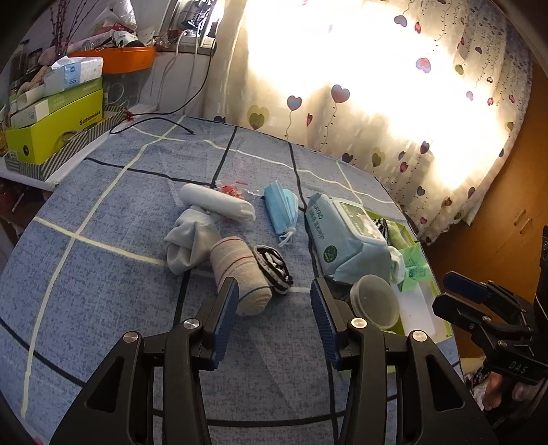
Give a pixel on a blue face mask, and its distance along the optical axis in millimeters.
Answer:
(281, 208), 307 millimeters

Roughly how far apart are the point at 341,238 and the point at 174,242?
204 mm

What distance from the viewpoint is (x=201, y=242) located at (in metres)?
0.20

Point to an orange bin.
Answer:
(116,59)

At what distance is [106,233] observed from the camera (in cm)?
20.2

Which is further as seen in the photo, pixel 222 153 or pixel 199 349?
pixel 222 153

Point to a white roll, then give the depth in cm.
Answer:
(217,202), 23.9 cm

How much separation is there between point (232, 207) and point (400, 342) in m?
0.20

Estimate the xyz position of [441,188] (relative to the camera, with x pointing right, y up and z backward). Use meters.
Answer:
(0.806, 0.200, -0.753)

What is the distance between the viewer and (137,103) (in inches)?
20.64

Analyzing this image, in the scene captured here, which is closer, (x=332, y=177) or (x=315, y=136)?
(x=332, y=177)

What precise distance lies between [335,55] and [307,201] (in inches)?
20.18

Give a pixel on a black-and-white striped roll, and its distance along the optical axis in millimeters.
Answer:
[273,269], 221 millimeters

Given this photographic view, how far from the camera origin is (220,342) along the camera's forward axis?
0.07 meters

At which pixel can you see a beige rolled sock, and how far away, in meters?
[241,274], 0.189 meters

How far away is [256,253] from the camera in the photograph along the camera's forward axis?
244mm

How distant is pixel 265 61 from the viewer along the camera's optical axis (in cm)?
45.4

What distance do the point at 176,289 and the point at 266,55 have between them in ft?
2.00

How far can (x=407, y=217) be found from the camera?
925 mm

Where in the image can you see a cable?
(155, 117)

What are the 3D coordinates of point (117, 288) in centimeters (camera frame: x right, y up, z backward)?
(-16.2, -6.1, -17.0)

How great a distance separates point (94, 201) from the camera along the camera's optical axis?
0.22m

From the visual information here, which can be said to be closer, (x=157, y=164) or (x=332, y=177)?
(x=157, y=164)
